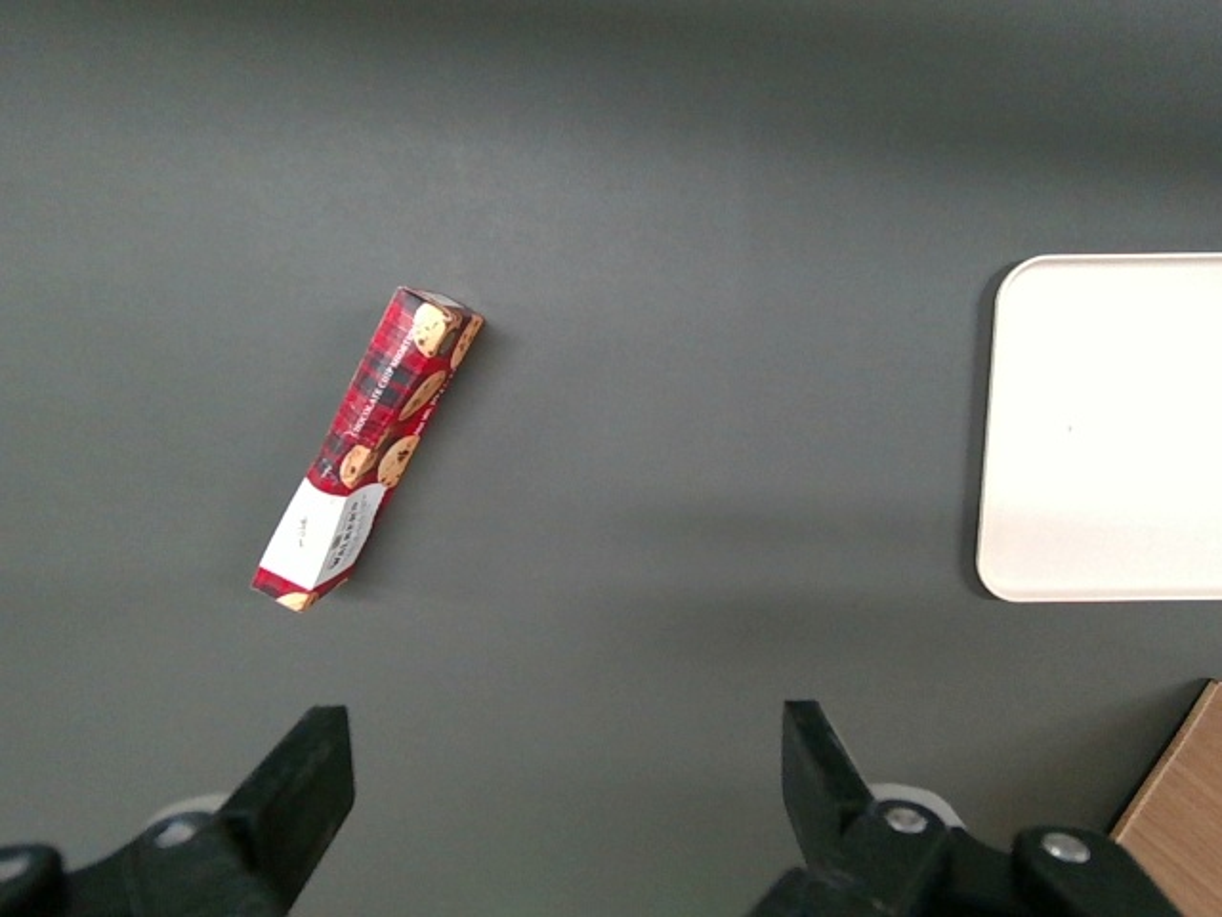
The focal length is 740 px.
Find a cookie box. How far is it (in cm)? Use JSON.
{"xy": [426, 333], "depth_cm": 44.3}
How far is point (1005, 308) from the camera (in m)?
0.522
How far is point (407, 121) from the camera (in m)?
0.495
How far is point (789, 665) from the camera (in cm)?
57.2
